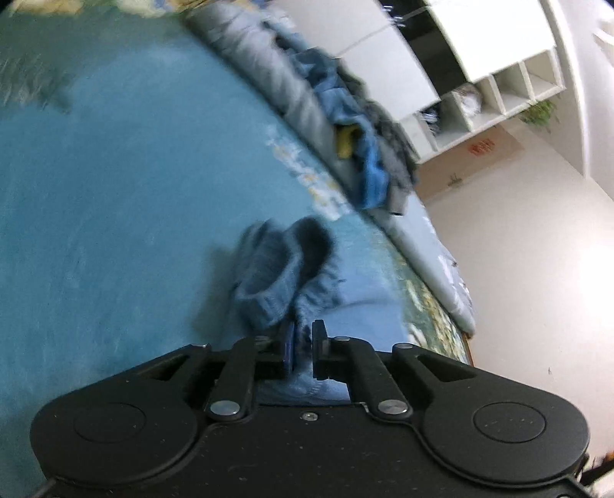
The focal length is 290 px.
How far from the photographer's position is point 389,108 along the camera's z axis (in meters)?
1.75

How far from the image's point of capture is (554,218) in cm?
205.4

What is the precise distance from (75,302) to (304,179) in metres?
0.38

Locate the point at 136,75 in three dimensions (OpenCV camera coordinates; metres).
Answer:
(-0.175, -0.179, 0.202)

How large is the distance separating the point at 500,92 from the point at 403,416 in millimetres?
2885

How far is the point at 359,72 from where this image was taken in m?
1.56

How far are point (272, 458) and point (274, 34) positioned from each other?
0.73 m

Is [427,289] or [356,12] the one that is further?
[356,12]

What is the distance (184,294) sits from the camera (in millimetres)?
166

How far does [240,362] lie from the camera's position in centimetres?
8.3

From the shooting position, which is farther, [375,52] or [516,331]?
[516,331]

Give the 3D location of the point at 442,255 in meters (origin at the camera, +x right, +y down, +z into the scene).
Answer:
(0.568, -0.001, 1.159)

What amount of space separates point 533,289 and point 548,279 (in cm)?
17.8

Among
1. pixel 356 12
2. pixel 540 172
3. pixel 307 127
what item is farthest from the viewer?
pixel 540 172

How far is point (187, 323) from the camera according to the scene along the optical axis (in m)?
0.16

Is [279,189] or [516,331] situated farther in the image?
[516,331]

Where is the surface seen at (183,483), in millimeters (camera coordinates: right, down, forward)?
(-23, 40, 35)

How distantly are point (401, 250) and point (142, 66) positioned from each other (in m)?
0.68

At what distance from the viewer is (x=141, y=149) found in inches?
7.17

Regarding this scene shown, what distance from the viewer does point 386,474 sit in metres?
0.04

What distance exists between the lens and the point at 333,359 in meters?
0.10

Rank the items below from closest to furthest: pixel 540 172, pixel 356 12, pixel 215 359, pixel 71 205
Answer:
1. pixel 215 359
2. pixel 71 205
3. pixel 356 12
4. pixel 540 172

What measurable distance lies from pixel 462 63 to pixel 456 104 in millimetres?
395
